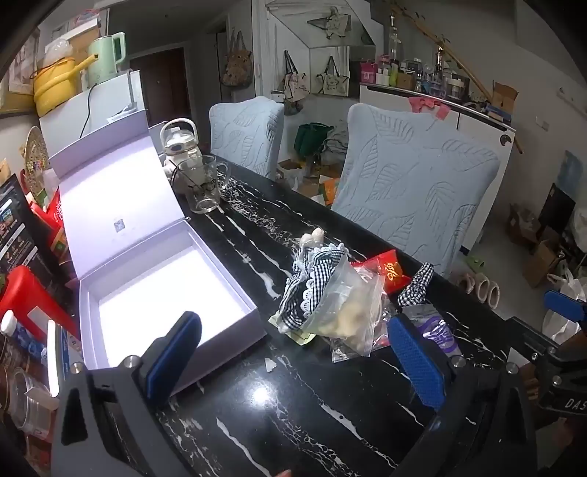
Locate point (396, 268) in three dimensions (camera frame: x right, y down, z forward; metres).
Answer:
(0.142, 0.028, 0.284)

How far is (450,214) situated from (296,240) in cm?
40.1

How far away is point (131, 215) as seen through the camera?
0.30 metres

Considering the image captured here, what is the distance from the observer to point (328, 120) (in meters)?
2.06

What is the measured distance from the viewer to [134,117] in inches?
11.72

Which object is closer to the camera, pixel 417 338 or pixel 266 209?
pixel 417 338

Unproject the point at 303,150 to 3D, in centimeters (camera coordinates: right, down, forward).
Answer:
(11.0, -95.2, 204.9)

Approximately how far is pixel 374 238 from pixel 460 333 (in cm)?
22.3

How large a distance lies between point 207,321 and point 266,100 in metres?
0.70

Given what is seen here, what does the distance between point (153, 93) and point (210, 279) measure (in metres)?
3.88

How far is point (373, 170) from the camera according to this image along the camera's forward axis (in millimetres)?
578

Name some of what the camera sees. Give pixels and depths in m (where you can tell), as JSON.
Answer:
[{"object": "glass mug", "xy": [206, 187]}, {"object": "separate gingham scrunchie", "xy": [416, 284], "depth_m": 0.273}]

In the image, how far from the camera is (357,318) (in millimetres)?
218

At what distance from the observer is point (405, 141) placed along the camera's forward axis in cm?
50.6

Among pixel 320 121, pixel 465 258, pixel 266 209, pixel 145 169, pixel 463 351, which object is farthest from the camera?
pixel 320 121

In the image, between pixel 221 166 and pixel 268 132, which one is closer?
pixel 268 132

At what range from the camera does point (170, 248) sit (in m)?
0.34

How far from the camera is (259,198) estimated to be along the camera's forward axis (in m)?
0.50
